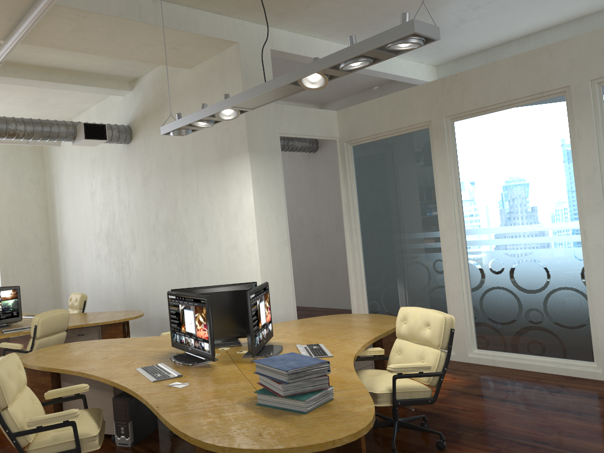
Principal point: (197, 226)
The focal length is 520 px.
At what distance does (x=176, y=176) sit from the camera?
7.76 m

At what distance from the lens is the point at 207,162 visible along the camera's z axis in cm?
714

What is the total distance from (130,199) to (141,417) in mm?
4808

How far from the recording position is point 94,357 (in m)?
4.78

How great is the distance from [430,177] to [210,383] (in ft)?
14.5

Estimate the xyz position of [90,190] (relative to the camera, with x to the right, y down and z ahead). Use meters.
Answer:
(-2.07, -0.69, 10.14)

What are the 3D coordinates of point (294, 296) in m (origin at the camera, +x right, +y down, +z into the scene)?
(1.25, 0.91, 6.76)

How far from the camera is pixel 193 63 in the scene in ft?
23.4

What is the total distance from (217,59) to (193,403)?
493cm

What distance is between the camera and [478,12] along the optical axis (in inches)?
275

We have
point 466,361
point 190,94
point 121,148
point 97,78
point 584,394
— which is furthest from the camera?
point 121,148

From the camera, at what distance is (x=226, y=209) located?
6877mm

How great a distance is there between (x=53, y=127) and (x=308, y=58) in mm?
3880

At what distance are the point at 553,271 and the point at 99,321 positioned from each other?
5450 mm

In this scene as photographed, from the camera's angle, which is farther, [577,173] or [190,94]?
[190,94]

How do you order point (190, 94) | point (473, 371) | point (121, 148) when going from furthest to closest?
point (121, 148)
point (190, 94)
point (473, 371)

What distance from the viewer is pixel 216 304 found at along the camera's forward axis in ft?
15.8

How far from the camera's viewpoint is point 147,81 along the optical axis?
8.26 m

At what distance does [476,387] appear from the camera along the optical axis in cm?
529

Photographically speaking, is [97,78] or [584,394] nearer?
[584,394]

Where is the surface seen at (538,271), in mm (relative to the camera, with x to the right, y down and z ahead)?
(3666, 479, 5628)

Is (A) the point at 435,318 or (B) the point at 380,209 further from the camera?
(B) the point at 380,209

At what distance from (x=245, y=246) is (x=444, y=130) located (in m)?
2.77
